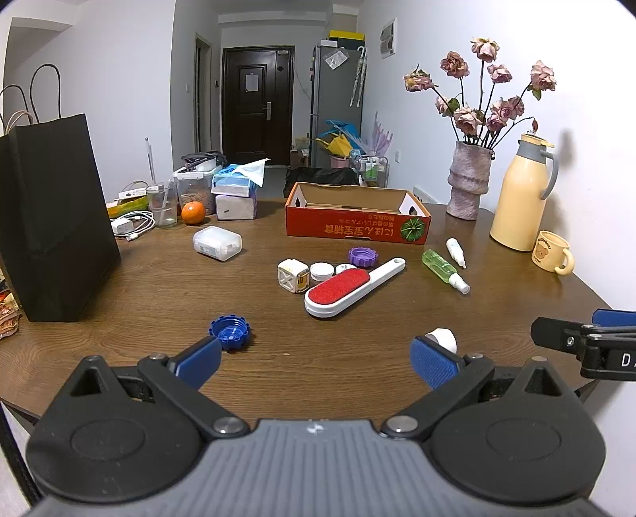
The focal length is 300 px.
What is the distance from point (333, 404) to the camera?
0.304 m

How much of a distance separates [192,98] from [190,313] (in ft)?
11.651

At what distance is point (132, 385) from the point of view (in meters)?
0.080

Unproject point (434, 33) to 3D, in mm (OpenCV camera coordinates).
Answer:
(702, -1388, 1271)

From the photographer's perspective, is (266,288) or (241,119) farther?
(241,119)

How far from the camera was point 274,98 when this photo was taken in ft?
14.068

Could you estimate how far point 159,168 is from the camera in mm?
2591

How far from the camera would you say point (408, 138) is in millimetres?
1872

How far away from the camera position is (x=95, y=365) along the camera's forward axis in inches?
2.91

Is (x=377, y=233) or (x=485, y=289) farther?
(x=377, y=233)

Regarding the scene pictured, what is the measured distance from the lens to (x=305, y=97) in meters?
4.340

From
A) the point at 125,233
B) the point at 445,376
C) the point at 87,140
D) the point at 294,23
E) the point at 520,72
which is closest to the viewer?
the point at 445,376

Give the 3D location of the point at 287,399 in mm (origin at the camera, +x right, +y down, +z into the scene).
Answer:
(-33, 149, 307)

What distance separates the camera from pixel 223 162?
2.576 ft

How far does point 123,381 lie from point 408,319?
0.416m

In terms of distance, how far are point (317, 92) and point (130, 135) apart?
2014mm

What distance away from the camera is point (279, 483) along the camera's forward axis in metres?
0.042

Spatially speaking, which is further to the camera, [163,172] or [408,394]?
[163,172]

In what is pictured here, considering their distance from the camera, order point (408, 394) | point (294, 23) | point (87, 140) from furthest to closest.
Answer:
point (294, 23)
point (87, 140)
point (408, 394)

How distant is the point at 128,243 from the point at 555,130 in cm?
127.0

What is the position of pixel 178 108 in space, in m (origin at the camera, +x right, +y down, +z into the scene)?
(-1.456, -1.659, 2.578)

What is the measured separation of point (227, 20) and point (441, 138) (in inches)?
164.98

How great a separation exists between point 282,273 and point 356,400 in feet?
0.806
